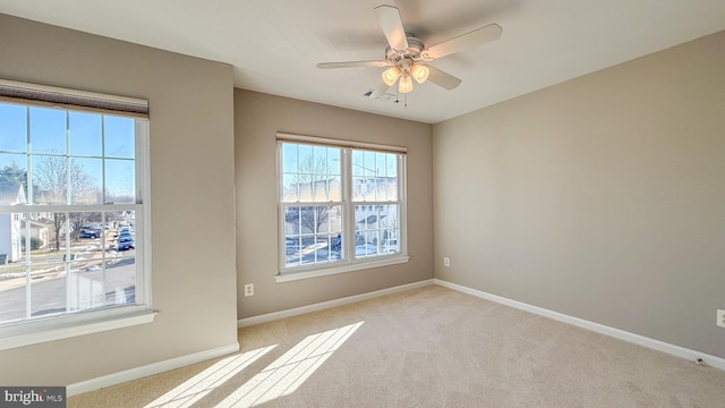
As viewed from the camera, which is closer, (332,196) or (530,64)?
(530,64)

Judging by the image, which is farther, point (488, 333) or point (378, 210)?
point (378, 210)

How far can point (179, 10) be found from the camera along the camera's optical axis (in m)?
1.90

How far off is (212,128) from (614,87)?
3498mm

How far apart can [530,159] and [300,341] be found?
3.05 metres

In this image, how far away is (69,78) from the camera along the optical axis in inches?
80.5

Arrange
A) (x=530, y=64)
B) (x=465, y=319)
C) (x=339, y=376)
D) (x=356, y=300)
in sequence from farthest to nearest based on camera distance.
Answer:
(x=356, y=300) > (x=465, y=319) > (x=530, y=64) > (x=339, y=376)

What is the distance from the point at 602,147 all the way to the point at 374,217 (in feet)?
8.28

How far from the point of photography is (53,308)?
2.05m

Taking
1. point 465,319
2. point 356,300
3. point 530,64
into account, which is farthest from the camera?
point 356,300

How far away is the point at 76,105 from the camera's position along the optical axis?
204cm

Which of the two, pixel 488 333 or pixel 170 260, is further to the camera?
pixel 488 333

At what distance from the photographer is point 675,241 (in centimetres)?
244

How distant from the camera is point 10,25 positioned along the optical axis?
1902mm

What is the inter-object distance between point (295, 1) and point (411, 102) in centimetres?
203

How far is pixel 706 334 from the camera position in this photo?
7.57 feet

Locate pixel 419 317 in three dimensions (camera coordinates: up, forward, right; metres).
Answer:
(-1.21, 3.27, 0.61)

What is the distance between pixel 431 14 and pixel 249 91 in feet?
6.60

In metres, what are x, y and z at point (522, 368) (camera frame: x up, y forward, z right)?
(-1.22, 2.28, 1.19)

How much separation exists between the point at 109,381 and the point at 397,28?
2931 mm

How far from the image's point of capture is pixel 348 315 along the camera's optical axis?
336cm

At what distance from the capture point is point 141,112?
2.24 metres

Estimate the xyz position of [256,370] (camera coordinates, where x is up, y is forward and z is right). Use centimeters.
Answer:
(-124, 230, -79)
